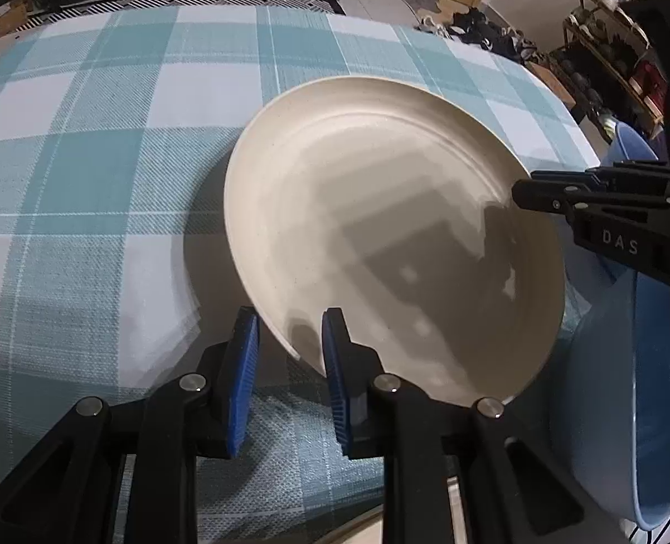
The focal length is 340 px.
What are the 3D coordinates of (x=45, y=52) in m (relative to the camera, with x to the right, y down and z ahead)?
(-0.271, -0.203, 0.182)

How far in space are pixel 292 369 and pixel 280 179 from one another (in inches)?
3.64

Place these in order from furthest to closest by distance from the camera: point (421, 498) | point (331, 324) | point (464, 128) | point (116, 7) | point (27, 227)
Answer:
1. point (116, 7)
2. point (464, 128)
3. point (27, 227)
4. point (331, 324)
5. point (421, 498)

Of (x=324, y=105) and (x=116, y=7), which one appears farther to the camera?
(x=116, y=7)

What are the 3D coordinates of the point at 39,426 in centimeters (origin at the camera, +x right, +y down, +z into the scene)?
(-13.8, 8.4, 10.6)

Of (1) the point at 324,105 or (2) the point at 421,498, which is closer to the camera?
(2) the point at 421,498

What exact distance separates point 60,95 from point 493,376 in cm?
34.5

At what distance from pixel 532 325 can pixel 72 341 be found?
239mm

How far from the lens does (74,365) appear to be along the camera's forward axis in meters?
0.12

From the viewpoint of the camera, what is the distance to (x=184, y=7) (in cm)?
25.3

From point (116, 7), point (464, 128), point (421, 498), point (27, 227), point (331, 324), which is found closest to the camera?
point (421, 498)

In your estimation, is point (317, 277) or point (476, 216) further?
point (476, 216)

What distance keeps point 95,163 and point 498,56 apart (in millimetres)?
535

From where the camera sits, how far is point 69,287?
13.7cm

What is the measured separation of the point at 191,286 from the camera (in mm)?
159

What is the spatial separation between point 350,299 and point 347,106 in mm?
112

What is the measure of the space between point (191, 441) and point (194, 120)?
8.03 inches

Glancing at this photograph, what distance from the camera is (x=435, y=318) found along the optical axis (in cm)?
16.5

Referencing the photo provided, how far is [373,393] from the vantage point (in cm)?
7.8

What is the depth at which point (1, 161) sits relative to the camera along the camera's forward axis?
14.0 cm

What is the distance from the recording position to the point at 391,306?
6.27 inches

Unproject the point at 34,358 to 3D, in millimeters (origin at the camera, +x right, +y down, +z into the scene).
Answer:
(-146, 51, 117)

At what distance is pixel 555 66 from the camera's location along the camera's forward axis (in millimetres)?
1481
